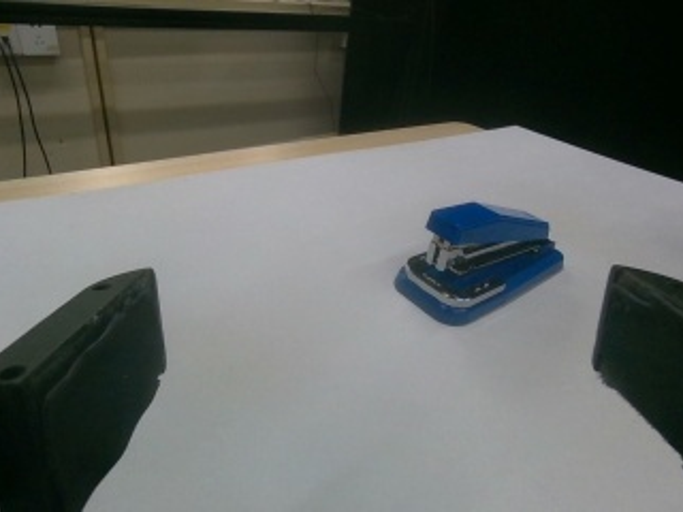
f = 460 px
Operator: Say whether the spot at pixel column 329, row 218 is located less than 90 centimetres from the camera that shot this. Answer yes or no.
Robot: Yes.
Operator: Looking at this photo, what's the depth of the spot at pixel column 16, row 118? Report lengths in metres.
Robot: Depth: 1.203 metres.
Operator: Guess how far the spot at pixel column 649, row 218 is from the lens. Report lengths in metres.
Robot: About 0.456 metres.
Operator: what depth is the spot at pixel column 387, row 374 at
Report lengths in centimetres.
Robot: Roughly 24.2 centimetres.
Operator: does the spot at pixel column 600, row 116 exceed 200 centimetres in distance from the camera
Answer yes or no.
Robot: No.
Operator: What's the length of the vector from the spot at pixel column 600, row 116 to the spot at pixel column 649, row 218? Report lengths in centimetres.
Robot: My estimate is 58.5 centimetres.
